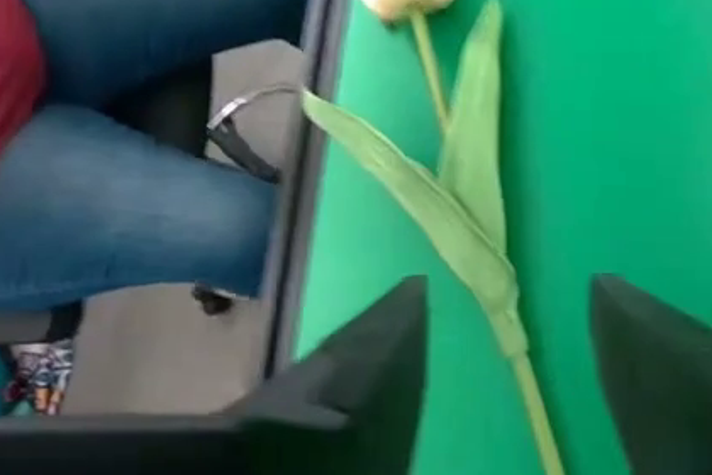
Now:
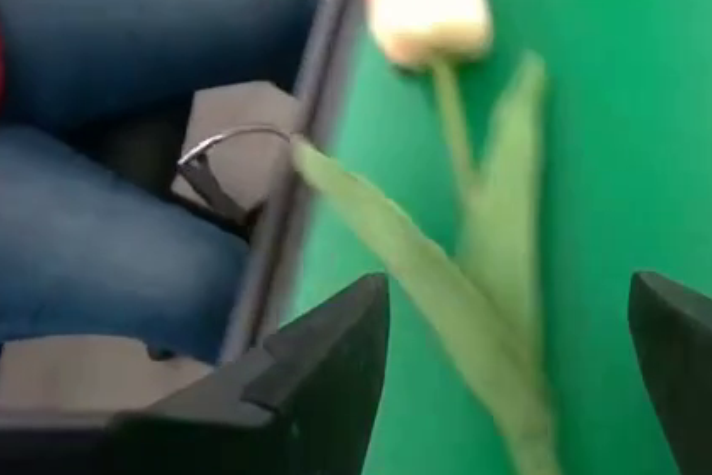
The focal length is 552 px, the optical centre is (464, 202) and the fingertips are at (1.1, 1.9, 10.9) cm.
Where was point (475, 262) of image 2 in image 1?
[449, 173]
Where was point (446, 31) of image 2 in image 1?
out of view
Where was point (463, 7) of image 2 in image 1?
out of view
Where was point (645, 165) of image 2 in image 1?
[589, 91]
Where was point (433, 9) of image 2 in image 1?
out of view
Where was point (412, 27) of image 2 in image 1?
out of view
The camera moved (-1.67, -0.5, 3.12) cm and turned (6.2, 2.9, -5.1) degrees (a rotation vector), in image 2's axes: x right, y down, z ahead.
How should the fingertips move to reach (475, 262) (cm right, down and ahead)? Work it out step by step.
Match in image 1: (449, 173)
Lens distortion: small
Corrected for the turn = (449, 173) rotated by (-6.2, -2.9, 5.1) degrees = (421, 230)
Parallax in x = 421 - 475 = -54 px
Pixels from centre = 421 - 464 = -43 px
Depth = (focal length * move right - pixels from centre * move ahead) / parallax = (552 * (-1.67) - (-43) * 3.12) / (-54) = (-921.84 - (-134.16)) / (-54) = -787.68 / (-54) = 14.6 cm
Right of the camera = (x - centre x) * depth / focal length = (475 - 464) * 14.6 / 552 = 0.3 cm
Down from the camera = (y - centre y) * depth / focal length = (262 - 202) * 14.6 / 552 = 1.6 cm
Offset = (right, down, depth) - fingertips = (0.3, 1.6, 14.6) - (1.1, 1.9, 10.9) = (-0.8, -0.3, 3.7) cm
Between the fingers? no
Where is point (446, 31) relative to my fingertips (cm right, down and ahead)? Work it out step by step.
Match in image 1: out of view, so can't triangulate
Depth by eye: about 16.7 cm
Right of the camera = (x - centre x) * depth / focal length = (446 - 464) * 16.7 / 552 = -0.5 cm
Down from the camera = (y - centre y) * depth / focal length = (31 - 202) * 16.7 / 552 = -5.2 cm
Offset = (right, down, depth) - fingertips = (-0.5, -5.2, 16.7) - (1.1, 1.9, 10.9) = (-1.6, -7.1, 5.8) cm
Between the fingers? no
